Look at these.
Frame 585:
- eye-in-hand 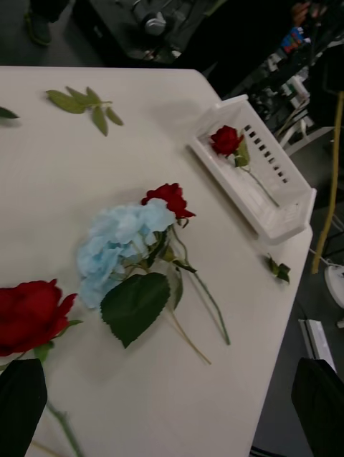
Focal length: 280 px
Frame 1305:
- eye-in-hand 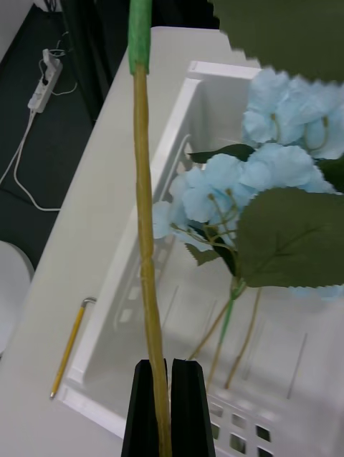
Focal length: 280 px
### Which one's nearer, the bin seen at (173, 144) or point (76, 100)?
bin seen at (173, 144)

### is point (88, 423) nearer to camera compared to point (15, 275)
Yes.

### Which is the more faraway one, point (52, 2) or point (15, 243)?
point (52, 2)

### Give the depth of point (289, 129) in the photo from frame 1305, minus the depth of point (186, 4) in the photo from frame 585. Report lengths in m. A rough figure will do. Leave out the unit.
-2.90

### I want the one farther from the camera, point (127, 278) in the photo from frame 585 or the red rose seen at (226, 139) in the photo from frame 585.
red rose seen at (226, 139) in the photo from frame 585

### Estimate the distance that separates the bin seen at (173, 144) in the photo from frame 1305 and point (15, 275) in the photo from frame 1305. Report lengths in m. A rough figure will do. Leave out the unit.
1.10

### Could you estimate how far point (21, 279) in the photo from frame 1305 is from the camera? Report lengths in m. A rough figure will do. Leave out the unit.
1.14

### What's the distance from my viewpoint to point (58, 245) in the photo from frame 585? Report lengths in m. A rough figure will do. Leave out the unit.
0.38

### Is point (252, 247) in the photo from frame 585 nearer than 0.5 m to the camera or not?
No.

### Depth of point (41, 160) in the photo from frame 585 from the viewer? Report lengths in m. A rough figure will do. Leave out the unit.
0.42

